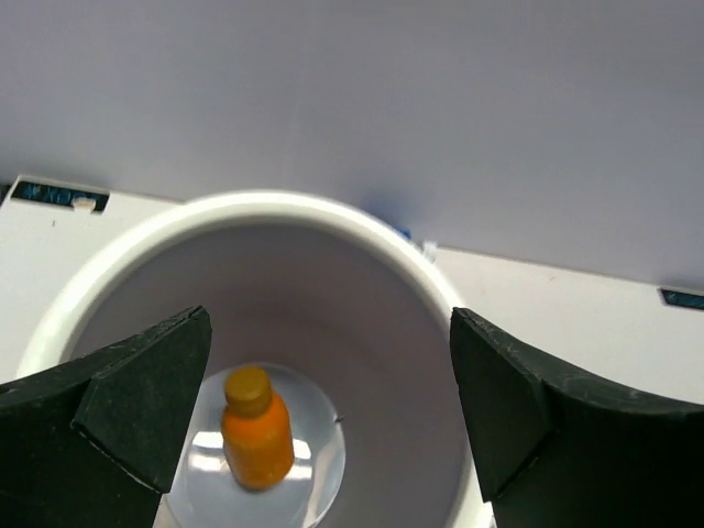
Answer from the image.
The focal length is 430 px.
- How far away from the viewer does the orange bottle sit? Measure in millimeters.
- Maybe 345 millimeters.
- How far to the left or right of where the gripper is pointing is the orange bottle? Measure in millimeters.
- Estimate: 65 millimeters left.
